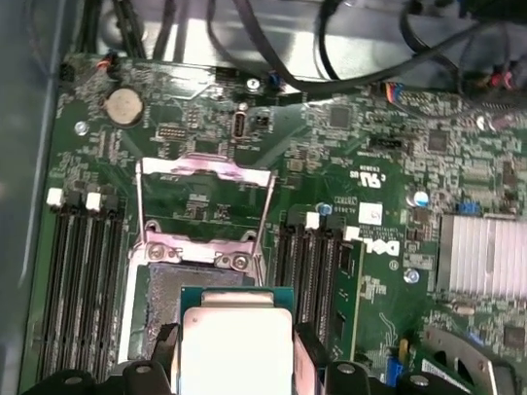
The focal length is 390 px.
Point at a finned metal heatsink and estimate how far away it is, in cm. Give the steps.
Pixel: (482, 255)
Edges: (481, 295), (487, 218)
Size in the image = sqrt((487 - 481)**2 + (295 - 218)**2) = 77 px
True size ~ 4.2 cm
Depth = focal length * true size / size in the image = 390 * 4.2 / 77 = 21.3 cm
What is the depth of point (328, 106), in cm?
22.5
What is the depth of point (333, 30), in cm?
24.1
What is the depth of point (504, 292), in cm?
21.3
